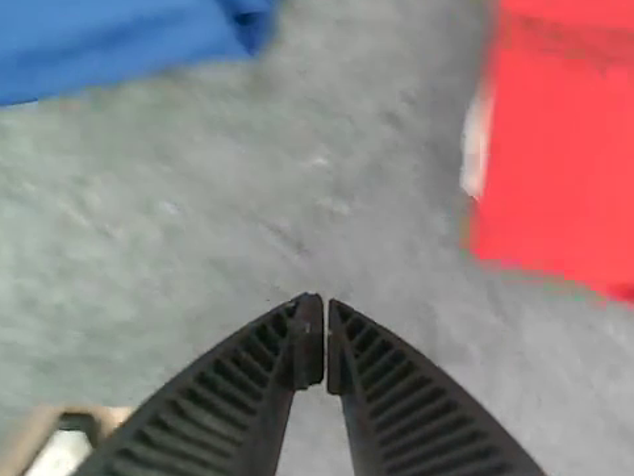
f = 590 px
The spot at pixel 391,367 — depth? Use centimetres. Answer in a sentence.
The estimated depth of the spot at pixel 391,367 from the camera is 11.2 centimetres.
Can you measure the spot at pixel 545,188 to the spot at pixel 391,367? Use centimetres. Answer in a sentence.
The actual distance between the spot at pixel 545,188 and the spot at pixel 391,367 is close to 13.1 centimetres.
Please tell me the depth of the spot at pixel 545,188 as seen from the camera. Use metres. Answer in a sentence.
The spot at pixel 545,188 lies at roughly 0.214 metres from the camera.
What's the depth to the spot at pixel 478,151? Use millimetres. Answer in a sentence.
The camera sees the spot at pixel 478,151 at a depth of 226 millimetres.
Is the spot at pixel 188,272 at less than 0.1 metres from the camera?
no
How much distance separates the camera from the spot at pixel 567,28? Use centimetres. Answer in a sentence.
The distance between the lens and the spot at pixel 567,28 is 20.4 centimetres.
